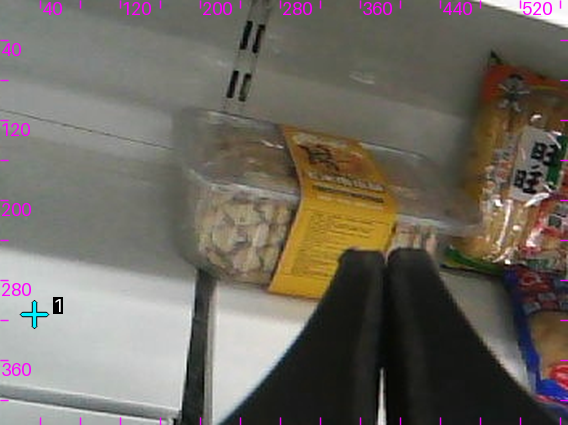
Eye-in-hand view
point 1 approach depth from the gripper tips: 31.0 cm
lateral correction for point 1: Left by 21.3 cm
